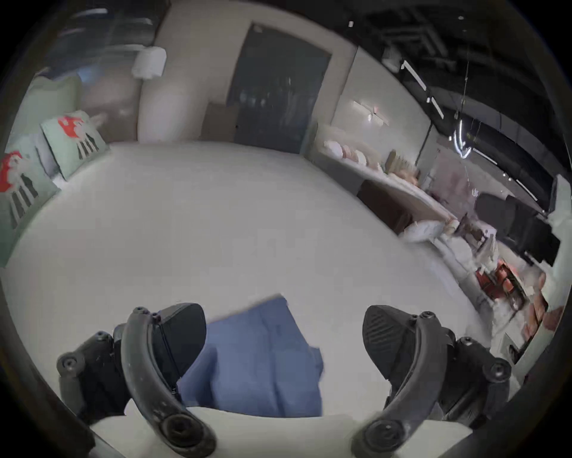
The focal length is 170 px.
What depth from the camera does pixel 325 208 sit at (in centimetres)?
62.1

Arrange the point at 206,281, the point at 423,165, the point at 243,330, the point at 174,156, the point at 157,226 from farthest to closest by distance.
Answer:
the point at 423,165 > the point at 174,156 > the point at 157,226 > the point at 206,281 > the point at 243,330

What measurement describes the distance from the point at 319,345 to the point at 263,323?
0.303 ft

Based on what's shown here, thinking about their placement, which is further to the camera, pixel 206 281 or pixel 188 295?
pixel 206 281

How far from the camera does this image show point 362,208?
0.76 m

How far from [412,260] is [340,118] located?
122.93 inches

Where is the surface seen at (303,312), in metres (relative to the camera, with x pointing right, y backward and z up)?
(0.028, -0.260, -0.140)

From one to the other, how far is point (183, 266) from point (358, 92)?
3778mm

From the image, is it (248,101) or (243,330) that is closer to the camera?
(243,330)

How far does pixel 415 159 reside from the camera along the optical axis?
4039 millimetres

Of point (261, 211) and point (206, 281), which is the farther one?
point (261, 211)

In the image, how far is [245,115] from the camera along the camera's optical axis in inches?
86.17

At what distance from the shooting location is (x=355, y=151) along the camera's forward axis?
9.020 ft

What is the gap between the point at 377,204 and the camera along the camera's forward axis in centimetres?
160.8

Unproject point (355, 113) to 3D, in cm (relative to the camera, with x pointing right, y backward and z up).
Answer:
(136.1, -267.3, 227.2)

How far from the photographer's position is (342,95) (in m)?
2.37

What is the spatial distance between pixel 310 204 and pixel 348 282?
1.120ft

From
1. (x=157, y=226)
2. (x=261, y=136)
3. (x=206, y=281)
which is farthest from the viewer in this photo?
(x=261, y=136)

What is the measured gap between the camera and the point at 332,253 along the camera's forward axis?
1.359 feet

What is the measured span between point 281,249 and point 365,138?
3.81 meters

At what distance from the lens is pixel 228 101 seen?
1.96 metres

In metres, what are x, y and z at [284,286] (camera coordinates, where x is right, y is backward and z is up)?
(-0.004, -0.296, -0.105)

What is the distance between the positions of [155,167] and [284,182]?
56.4cm
